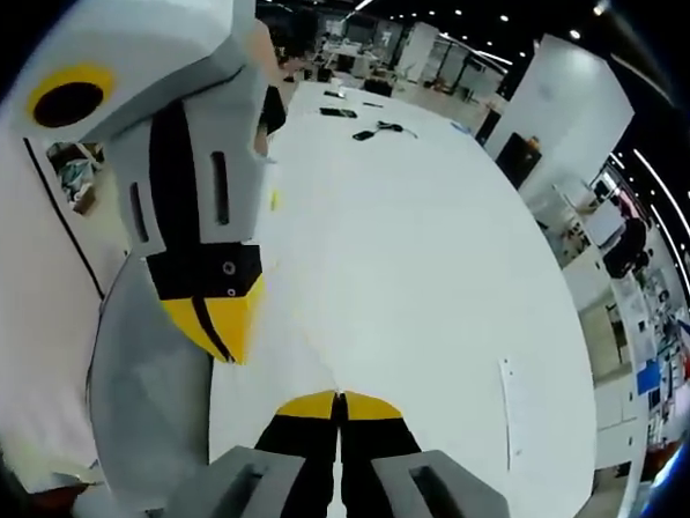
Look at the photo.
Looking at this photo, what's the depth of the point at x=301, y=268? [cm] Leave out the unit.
45.7
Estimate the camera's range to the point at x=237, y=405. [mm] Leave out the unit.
291
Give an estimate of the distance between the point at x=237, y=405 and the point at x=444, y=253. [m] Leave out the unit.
0.553
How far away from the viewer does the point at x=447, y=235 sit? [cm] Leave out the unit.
62.8
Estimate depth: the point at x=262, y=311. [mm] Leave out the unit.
390
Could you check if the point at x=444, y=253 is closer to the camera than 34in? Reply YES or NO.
YES
